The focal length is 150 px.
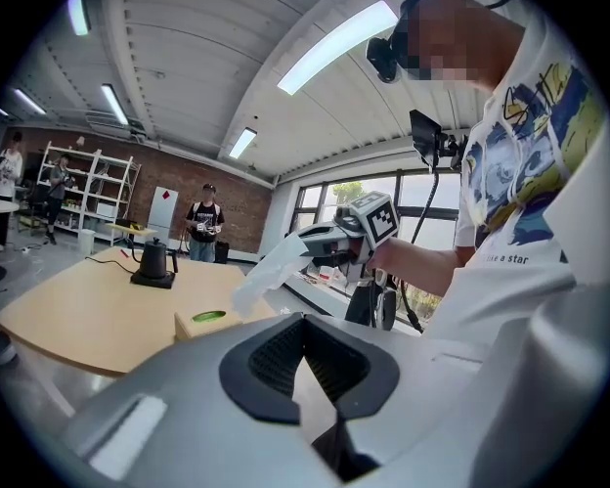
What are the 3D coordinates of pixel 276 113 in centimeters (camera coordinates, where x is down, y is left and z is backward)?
(-197.6, 42.9, -178.0)

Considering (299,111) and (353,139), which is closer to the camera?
(299,111)

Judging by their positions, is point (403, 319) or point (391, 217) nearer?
point (391, 217)

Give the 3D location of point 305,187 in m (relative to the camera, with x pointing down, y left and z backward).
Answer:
(-1.544, -0.016, -3.853)

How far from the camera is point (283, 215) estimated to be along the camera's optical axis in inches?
153.74

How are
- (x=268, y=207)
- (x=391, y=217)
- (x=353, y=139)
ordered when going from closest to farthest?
(x=391, y=217) → (x=353, y=139) → (x=268, y=207)

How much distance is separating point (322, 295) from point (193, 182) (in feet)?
13.441

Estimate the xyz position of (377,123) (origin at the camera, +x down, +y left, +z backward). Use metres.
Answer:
(-1.622, -0.990, -1.546)

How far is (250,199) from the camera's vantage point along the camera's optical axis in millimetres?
4147

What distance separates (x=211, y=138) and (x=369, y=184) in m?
3.517

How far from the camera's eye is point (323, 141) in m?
2.278

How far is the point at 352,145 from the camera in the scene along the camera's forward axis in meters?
2.179

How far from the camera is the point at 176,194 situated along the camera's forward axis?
2.509m

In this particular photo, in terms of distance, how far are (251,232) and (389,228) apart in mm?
4489

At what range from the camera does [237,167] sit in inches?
143.91

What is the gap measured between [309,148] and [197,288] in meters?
2.928

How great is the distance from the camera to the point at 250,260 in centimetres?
441.9

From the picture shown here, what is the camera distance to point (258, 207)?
4326mm

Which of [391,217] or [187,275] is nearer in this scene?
[391,217]

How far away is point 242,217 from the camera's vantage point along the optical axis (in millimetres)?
4098

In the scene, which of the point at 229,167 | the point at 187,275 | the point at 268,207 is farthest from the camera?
the point at 268,207

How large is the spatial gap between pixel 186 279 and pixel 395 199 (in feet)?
8.485

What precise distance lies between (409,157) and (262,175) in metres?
3.846
